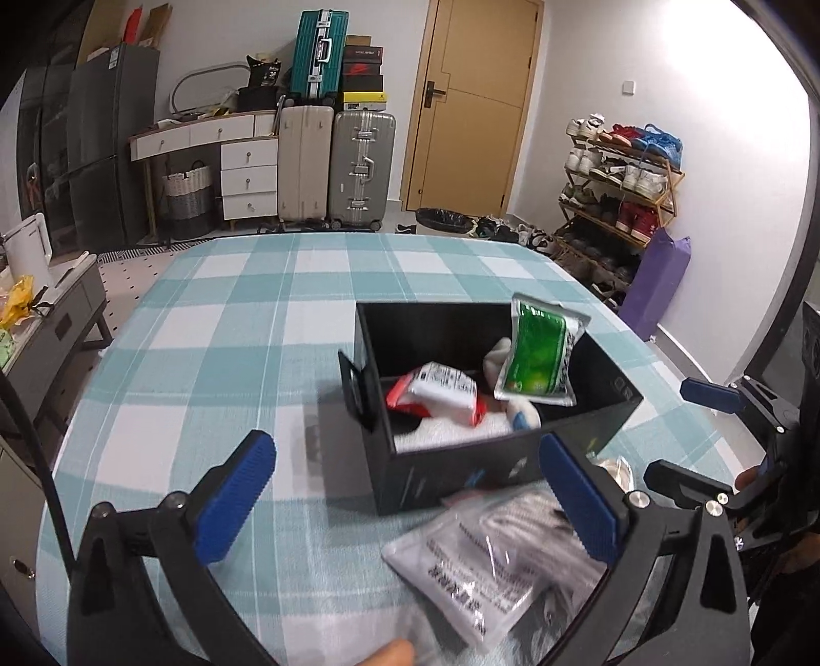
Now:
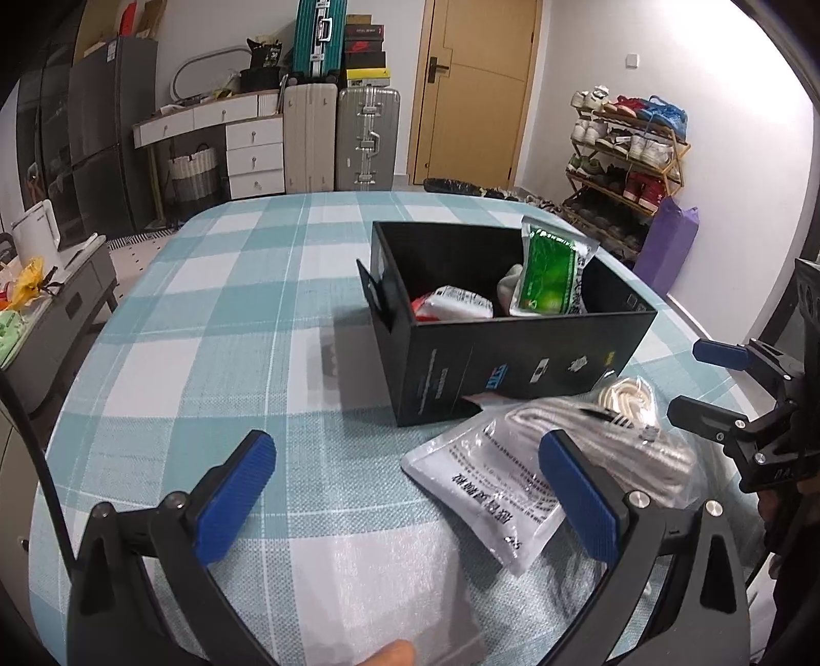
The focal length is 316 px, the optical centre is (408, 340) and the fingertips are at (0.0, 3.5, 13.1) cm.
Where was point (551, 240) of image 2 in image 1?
[541, 318]
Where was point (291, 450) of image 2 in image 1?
[278, 536]
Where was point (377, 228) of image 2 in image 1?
[359, 310]
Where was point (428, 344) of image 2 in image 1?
[406, 465]
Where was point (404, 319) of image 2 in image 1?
[382, 431]
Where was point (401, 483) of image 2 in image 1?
[381, 569]
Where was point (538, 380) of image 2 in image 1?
[516, 474]
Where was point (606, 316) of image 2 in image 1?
[589, 416]
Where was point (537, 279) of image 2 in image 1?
[524, 361]
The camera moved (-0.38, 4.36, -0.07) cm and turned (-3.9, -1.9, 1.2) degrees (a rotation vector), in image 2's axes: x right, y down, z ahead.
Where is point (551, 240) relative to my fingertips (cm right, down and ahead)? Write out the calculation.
In image 1: (541, 318)
Lens distortion: too large to triangulate
Depth ≈ 21.6 cm
Right of the camera ≈ 11.0 cm
Down from the camera ≈ -7.7 cm
From the fingertips = (right, down, depth) − fingertips = (11.0, -7.7, 21.6) − (0.0, 3.5, 13.1) = (11.0, -11.2, 8.5) cm
If I closed now, would that point be between the fingertips? no
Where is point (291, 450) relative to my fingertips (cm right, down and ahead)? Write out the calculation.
In image 1: (278, 536)
Lens distortion: too large to triangulate
Depth ≈ 15.3 cm
Right of the camera ≈ -6.3 cm
Down from the camera ≈ 5.9 cm
From the fingertips = (right, down, depth) − fingertips = (-6.3, 5.9, 15.3) − (0.0, 3.5, 13.1) = (-6.3, 2.4, 2.2) cm
If I closed now, would that point be between the fingertips? no
